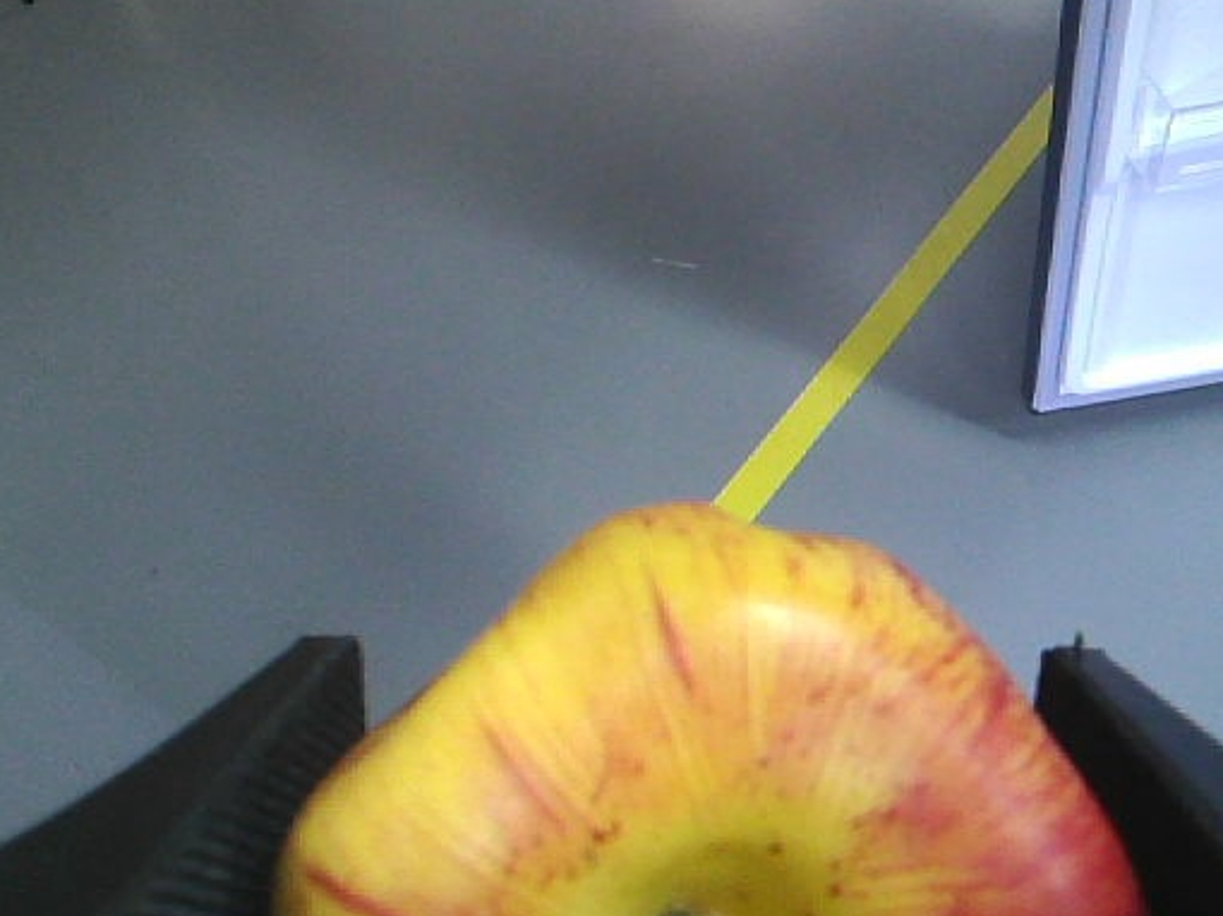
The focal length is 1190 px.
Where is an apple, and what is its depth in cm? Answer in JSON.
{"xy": [727, 794], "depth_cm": 9.2}
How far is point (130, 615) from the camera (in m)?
1.37
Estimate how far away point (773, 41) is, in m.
1.93
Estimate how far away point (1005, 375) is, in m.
1.41
